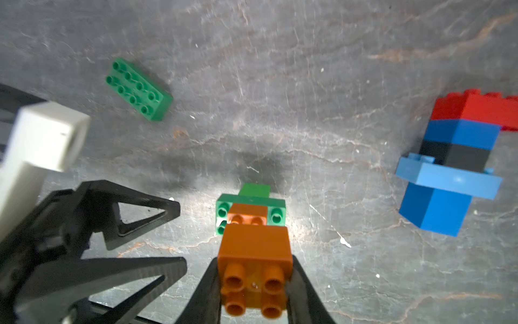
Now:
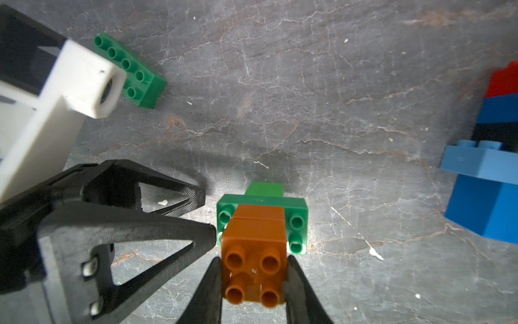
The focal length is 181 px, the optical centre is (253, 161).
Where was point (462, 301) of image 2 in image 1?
[411, 279]
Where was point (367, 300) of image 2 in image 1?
[338, 279]
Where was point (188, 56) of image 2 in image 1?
[191, 77]
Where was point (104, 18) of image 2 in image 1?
[118, 42]
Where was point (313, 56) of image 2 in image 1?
[296, 82]
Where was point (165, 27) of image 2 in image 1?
[171, 52]
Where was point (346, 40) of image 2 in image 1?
[322, 70]
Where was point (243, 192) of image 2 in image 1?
[237, 192]
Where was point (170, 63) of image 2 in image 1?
[176, 82]
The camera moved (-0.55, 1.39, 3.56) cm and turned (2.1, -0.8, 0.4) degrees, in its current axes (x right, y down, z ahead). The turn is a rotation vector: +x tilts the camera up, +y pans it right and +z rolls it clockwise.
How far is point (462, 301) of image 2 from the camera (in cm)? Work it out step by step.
Match in image 1: (411, 279)
Lens distortion: small, but non-square pixels can throw off triangulation
Depth ≈ 16.8 cm
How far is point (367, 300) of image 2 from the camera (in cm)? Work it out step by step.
Match in image 1: (338, 279)
Lens distortion: small, but non-square pixels can throw off triangulation
Depth ≈ 18.1 cm
